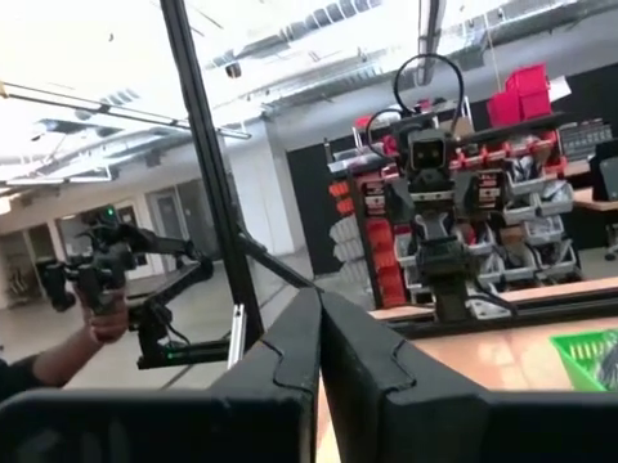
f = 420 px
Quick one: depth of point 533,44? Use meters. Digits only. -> 4.20
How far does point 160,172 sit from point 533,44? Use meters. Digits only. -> 4.08
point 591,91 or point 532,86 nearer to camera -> point 532,86
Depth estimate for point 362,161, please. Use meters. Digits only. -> 2.52
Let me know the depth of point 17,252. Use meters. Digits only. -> 4.61
